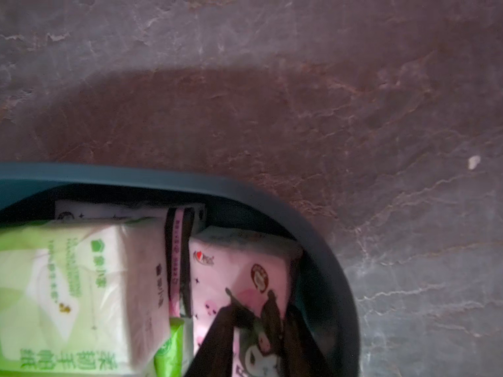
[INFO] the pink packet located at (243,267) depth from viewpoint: 0.086 metres.
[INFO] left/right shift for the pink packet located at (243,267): 0.005 metres left.
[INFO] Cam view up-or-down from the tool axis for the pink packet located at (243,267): Up.
